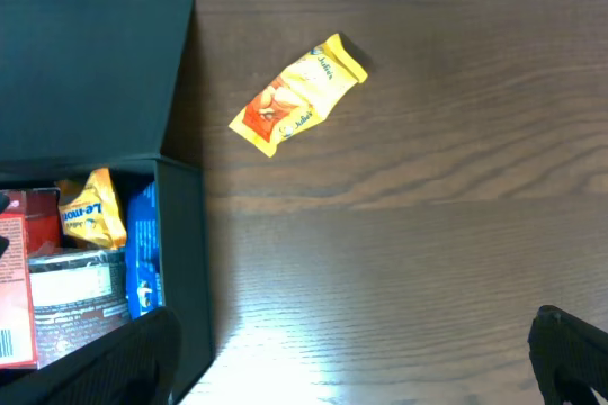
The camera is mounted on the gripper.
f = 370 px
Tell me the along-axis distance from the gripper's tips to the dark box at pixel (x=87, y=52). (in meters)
around 0.266 m
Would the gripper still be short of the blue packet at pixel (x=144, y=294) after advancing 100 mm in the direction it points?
yes
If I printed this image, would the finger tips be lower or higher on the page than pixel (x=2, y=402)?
higher
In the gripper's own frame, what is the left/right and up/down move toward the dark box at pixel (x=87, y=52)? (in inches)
9.1 in left / 2.3 in up
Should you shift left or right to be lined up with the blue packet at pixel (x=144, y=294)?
left
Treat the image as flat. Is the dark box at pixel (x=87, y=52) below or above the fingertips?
above
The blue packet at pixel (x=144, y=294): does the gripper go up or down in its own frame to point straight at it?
down
